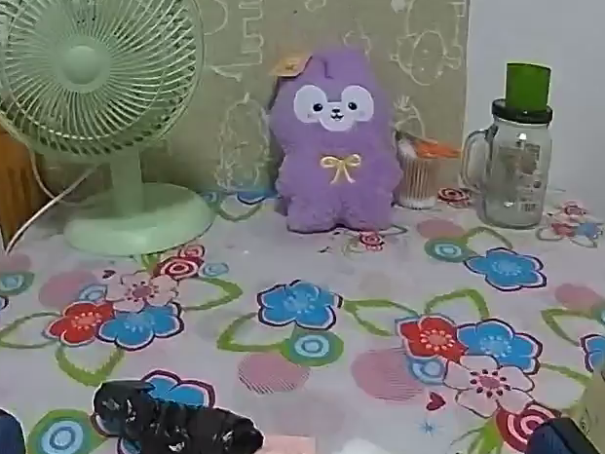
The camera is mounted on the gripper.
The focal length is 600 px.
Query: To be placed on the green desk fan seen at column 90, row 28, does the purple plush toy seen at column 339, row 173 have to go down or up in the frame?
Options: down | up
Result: up
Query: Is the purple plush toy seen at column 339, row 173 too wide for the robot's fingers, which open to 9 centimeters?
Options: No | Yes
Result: Yes
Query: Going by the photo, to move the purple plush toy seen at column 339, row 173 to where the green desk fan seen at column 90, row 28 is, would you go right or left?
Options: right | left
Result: left
